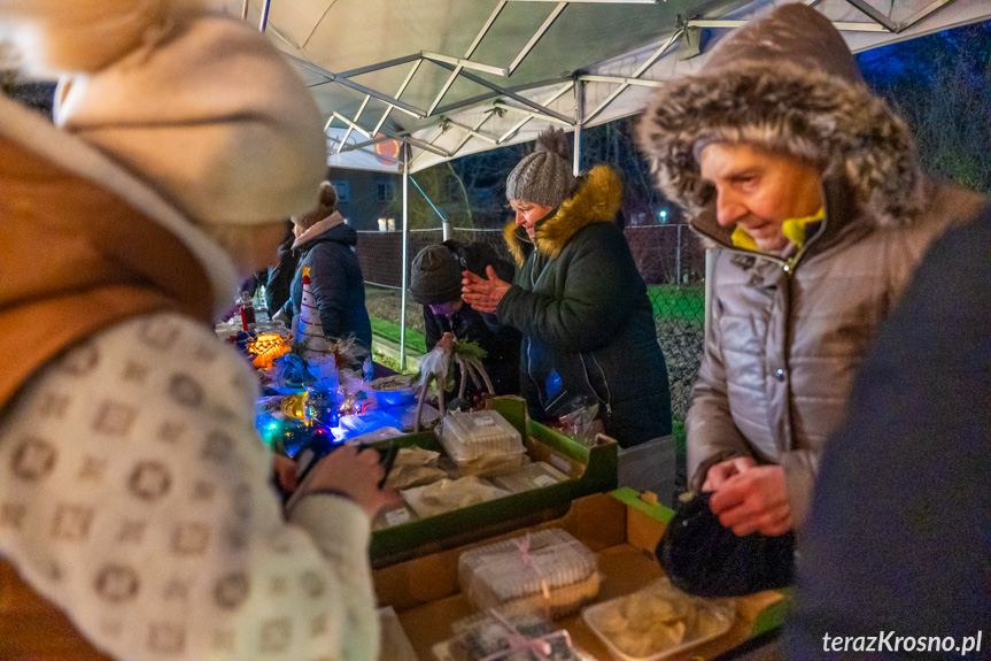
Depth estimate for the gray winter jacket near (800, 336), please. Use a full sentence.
By my estimate, the gray winter jacket near (800, 336) is 93.3 centimeters from the camera.
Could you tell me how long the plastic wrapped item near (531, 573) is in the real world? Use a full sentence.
The physical length of the plastic wrapped item near (531, 573) comes to roughly 23.0 centimeters.
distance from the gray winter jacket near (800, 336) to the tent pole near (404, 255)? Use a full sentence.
A string stretched from the gray winter jacket near (800, 336) to the tent pole near (404, 255) would measure 348.9 centimeters.
